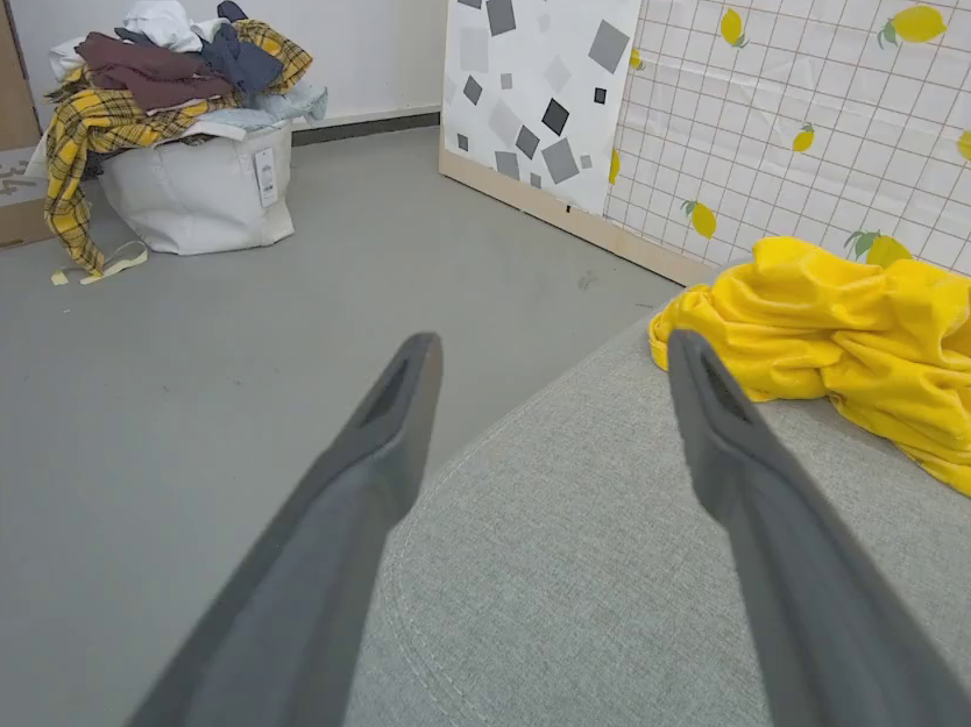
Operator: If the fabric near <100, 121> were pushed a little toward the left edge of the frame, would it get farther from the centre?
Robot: Yes
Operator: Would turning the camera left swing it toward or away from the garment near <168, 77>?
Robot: Toward
